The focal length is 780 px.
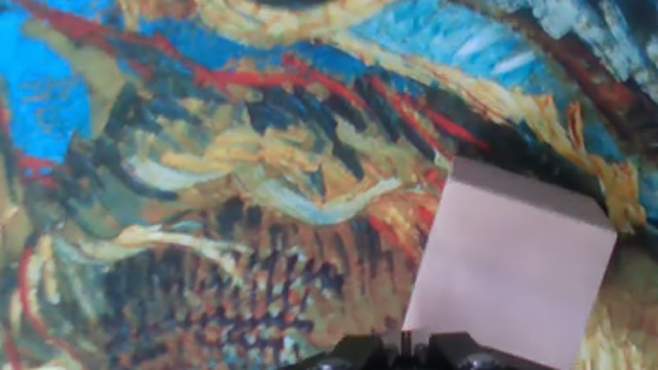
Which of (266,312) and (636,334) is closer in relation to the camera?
(636,334)

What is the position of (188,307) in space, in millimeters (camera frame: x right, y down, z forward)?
(-59, 52, 345)

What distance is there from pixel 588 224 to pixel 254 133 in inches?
5.63

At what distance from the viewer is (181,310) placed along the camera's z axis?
346 millimetres

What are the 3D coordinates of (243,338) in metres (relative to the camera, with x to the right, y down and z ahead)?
(-0.036, 0.065, 0.343)

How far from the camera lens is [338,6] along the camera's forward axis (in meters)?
0.31

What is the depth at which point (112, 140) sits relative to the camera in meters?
0.34

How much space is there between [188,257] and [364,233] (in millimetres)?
76

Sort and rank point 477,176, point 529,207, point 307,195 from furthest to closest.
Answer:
point 307,195, point 477,176, point 529,207

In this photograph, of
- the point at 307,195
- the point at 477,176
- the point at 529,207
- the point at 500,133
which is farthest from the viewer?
the point at 307,195

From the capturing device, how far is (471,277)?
0.859 feet

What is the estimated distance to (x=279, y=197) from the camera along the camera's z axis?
329 millimetres

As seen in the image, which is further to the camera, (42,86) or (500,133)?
(42,86)

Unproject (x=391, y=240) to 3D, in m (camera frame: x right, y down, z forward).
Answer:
(0.026, 0.023, 0.323)

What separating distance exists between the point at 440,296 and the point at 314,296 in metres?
0.08

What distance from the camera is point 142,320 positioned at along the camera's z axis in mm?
351

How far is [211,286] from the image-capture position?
0.34m

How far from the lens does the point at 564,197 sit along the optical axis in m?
0.28

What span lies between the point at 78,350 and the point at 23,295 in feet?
0.11

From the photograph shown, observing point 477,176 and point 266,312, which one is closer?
point 477,176

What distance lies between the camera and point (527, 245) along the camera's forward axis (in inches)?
10.05

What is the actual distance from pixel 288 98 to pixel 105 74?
0.253 feet
